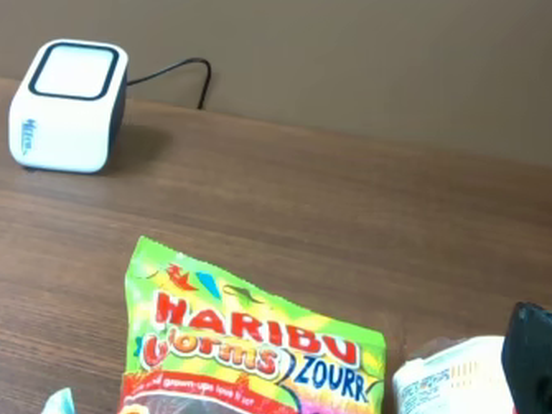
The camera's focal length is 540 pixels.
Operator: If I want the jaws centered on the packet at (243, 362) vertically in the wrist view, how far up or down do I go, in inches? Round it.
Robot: Down: 5 inches.
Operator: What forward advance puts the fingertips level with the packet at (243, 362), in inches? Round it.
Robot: About 4 inches.
